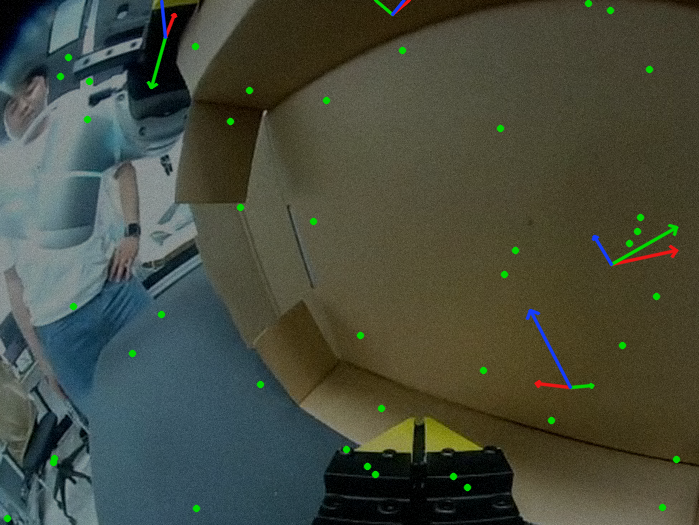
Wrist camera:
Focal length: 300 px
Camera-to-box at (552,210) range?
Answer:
6.6 centimetres, roughly.
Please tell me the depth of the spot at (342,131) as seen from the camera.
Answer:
The spot at (342,131) sits about 10.9 centimetres away.
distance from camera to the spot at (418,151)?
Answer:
Maybe 9.0 centimetres.
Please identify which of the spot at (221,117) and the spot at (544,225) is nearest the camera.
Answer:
The spot at (544,225) is closer.
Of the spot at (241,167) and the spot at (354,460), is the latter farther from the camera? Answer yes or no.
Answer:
no
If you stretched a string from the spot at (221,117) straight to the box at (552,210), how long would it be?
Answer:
Close to 13.9 centimetres.
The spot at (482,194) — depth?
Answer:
Roughly 8.0 centimetres.
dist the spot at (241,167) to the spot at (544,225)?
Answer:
I'd say 13.0 centimetres.
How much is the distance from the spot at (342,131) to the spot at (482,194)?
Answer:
About 5.9 centimetres, straight-line.
